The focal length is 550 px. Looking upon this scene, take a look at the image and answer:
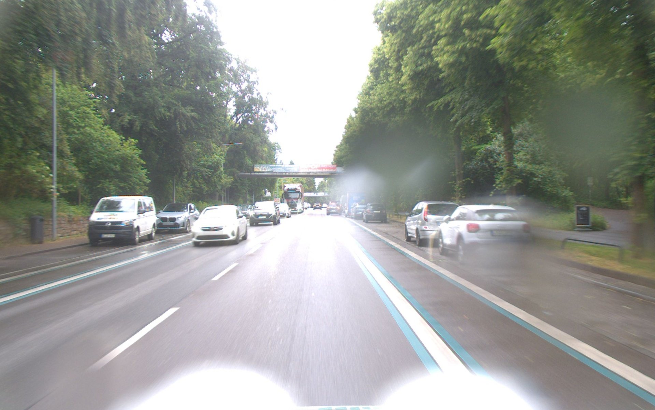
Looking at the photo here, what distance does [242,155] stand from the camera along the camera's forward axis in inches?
2723

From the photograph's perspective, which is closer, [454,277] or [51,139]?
[454,277]

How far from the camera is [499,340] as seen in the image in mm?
6313

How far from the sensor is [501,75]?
65.2 feet

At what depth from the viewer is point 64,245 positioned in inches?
882

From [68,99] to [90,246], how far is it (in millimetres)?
10651

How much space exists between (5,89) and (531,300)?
19425mm

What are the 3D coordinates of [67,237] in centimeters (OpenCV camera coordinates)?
(-1232, 160, 2558)

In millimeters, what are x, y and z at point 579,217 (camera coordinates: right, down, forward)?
(11294, 673, 25276)

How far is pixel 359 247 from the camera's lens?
1912 cm

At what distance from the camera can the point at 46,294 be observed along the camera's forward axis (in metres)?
10.1

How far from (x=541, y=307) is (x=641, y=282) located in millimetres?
3201

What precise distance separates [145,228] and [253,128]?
48213 millimetres

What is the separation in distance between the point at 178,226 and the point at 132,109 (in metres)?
10.6

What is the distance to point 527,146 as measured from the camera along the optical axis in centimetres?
3663

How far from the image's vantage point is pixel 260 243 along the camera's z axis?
20.9 metres

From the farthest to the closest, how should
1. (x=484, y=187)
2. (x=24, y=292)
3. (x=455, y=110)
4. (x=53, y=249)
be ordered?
1. (x=484, y=187)
2. (x=455, y=110)
3. (x=53, y=249)
4. (x=24, y=292)

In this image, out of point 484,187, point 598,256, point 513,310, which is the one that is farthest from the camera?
point 484,187

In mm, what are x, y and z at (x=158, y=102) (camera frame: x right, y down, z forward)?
(-11499, -6219, 36403)

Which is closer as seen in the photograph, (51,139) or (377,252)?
(377,252)

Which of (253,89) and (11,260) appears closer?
(11,260)

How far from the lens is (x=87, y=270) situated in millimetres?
14001

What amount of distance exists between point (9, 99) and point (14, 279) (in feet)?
42.6
